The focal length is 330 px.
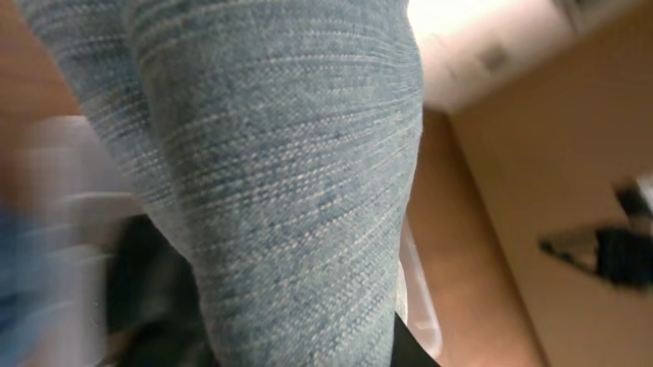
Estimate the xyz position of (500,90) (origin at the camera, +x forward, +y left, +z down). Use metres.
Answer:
(0.949, -0.498, -0.271)

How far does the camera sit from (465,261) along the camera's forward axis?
775 mm

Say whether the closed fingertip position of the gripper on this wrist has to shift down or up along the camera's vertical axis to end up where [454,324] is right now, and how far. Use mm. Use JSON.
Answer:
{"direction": "down", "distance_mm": 246}

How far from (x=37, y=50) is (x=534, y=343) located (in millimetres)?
1118

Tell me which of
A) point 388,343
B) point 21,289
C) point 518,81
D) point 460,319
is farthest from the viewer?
point 518,81

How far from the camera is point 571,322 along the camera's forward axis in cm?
81.3

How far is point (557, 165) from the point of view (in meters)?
0.845

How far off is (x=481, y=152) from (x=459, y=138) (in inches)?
3.08

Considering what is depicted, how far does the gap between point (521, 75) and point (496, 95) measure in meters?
0.079

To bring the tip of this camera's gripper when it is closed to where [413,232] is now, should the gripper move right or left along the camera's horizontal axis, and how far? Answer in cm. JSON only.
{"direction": "right", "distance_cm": 17.9}

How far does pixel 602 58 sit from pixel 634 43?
57 millimetres

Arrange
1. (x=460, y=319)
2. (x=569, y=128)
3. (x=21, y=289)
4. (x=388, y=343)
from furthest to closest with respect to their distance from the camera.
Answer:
(x=569, y=128)
(x=460, y=319)
(x=21, y=289)
(x=388, y=343)

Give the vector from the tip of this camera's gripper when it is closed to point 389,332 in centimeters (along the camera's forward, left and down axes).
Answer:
(-3.0, -1.3, -0.4)

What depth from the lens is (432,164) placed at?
2.792 feet

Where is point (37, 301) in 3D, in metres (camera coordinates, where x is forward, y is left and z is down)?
(0.297, 0.263, 0.106)

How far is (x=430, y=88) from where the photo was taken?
2.870ft

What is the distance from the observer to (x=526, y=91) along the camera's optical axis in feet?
2.947

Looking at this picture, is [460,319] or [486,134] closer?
[460,319]

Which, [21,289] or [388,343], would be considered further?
[21,289]

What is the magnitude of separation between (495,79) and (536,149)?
22.0cm

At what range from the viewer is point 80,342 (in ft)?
0.997

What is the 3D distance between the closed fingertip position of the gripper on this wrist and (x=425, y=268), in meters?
0.623

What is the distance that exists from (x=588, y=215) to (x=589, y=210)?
1.3cm

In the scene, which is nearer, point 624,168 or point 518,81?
point 624,168

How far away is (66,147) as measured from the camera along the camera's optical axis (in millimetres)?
357

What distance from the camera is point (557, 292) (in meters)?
0.836

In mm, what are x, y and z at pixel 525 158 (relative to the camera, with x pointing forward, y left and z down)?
(901, -543, -71)
